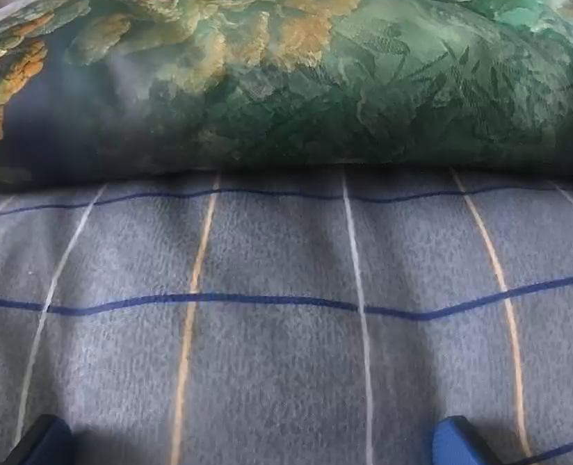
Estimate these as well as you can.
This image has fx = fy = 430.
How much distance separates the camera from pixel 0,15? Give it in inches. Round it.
26 inches
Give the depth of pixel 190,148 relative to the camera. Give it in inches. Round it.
6 inches
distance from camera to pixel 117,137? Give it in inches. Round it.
5 inches
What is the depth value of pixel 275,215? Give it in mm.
145 millimetres
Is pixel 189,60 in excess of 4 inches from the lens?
yes
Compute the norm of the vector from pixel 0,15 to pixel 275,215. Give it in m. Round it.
0.89 metres
